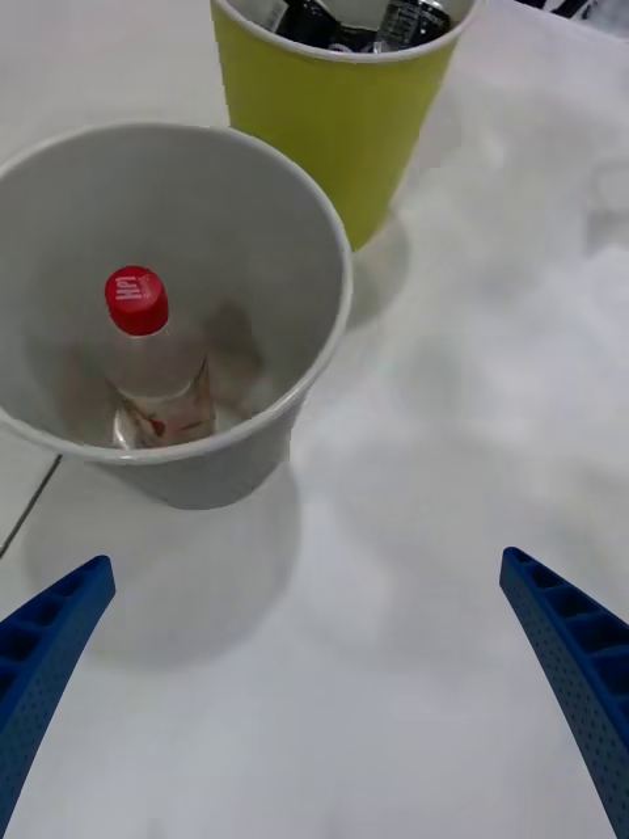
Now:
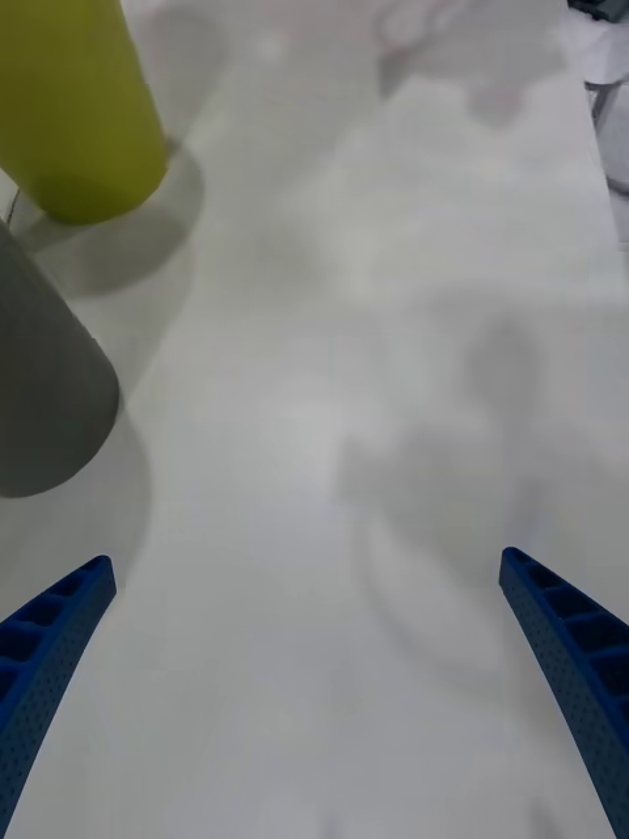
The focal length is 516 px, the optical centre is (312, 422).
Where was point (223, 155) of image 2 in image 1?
[431, 241]
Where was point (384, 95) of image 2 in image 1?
[586, 250]
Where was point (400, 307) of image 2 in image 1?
[553, 464]
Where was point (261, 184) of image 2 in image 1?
[459, 288]
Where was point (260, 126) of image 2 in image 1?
[471, 228]
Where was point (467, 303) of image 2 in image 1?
[608, 485]
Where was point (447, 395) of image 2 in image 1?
[572, 562]
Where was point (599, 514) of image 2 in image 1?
out of view
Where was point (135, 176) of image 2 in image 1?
[356, 233]
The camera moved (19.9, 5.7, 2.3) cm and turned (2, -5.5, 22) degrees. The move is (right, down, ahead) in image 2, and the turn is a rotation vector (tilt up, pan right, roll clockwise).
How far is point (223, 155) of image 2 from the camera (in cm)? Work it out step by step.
In image 1: (431, 241)
Lens distortion: small
Corrected for the turn = (431, 241) rotated by (-2, 5.5, -22) degrees = (407, 216)
Shift in x = 407 - 223 = 184 px
Pixels from centre = 407 - 312 = 95 px
Depth = (focal length · move right - pixels from centre · move ahead) / shift = (516 · 19.9 - 95 · 2.3) / 184 = (10268.4 - 218.5) / 184 = 10049.9 / 184 = 54.6 cm
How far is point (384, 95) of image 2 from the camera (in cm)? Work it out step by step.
In image 1: (586, 250)
Lens distortion: small
Corrected for the turn = (586, 250) rotated by (-2, 5.5, -22) degrees = (561, 159)
Shift in x = 561 - 384 = 177 px
Pixels from centre = 561 - 312 = 249 px
Depth = (focal length · move right - pixels from centre · move ahead) / shift = (516 · 19.9 - 249 · 2.3) / 177 = (10268.4 - 572.7) / 177 = 9695.7 / 177 = 54.8 cm
